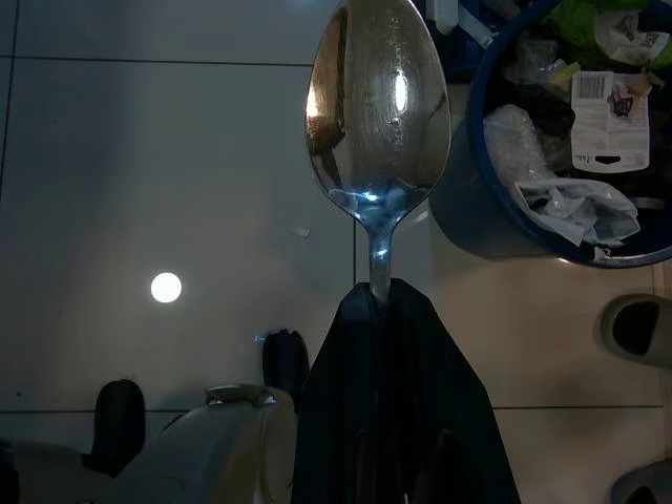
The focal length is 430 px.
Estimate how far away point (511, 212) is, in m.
0.383
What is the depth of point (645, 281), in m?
0.673
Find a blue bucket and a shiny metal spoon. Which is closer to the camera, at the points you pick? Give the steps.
Blue bucket: pixel (500, 221), depth ≈ 41.9 cm
Shiny metal spoon: pixel (376, 107), depth ≈ 11.7 cm
Depths: 11.7 < 41.9
Closer to the camera: shiny metal spoon
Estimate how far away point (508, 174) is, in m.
0.396
